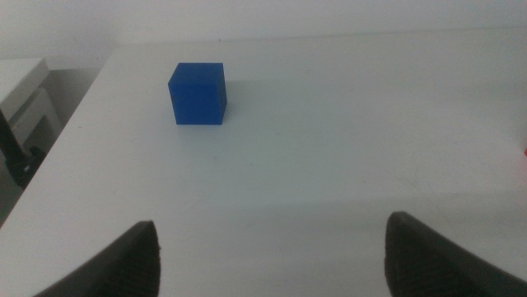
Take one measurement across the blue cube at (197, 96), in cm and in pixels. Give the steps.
True span ~ 6.5 cm
Edge pixels: (197, 63), (197, 124)
Span in pixels = 124 - 63 = 61 px
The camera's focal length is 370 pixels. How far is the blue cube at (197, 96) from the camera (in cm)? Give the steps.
Depth = focal length * true span / span in pixels = 370 * 6.5 / 61 = 39.4 cm
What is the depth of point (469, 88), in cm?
44.5
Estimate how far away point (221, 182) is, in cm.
32.6
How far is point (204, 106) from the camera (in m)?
0.382
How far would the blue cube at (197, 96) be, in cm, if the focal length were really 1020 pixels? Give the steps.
Depth = focal length * true span / span in pixels = 1020 * 6.5 / 61 = 108.7 cm
